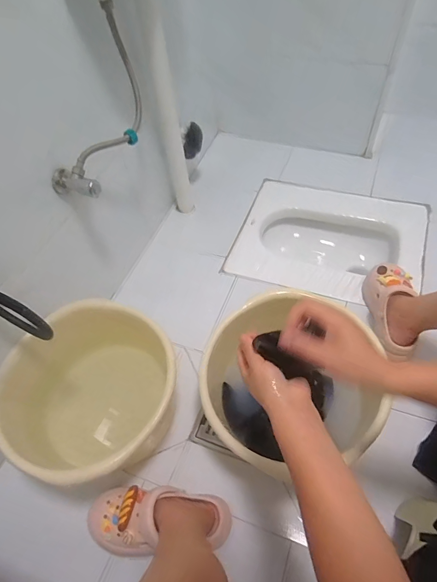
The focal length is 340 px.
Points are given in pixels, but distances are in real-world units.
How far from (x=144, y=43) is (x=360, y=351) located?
814 mm

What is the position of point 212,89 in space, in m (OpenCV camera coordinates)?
(-0.020, -0.763, 1.372)

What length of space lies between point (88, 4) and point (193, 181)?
59.1 centimetres

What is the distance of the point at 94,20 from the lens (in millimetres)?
675

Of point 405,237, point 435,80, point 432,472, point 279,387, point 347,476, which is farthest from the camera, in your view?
point 435,80

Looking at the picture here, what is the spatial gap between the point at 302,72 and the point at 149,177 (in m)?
0.73

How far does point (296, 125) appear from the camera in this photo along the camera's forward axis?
146.6 cm

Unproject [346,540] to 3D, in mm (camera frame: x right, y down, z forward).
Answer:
(113, 220, 282)

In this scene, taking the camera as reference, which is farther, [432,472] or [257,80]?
[257,80]

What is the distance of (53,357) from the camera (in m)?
0.73

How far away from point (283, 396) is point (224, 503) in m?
0.40

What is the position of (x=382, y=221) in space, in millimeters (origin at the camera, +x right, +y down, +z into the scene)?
(516, -214, 1076)

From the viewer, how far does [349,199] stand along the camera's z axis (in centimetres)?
113.3

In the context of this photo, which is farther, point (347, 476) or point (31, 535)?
point (31, 535)

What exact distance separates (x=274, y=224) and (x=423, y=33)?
30.52 inches

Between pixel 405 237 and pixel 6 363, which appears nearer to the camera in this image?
pixel 6 363

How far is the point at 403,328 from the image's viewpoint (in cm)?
72.3

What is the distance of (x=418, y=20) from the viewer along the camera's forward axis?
1.13 meters

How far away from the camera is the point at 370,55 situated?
1.20 m

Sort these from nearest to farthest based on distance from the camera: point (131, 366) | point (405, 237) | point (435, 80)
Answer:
point (131, 366)
point (405, 237)
point (435, 80)

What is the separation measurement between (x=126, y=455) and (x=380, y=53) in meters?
1.42

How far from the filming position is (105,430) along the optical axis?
0.73 metres

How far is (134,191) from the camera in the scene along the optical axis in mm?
983
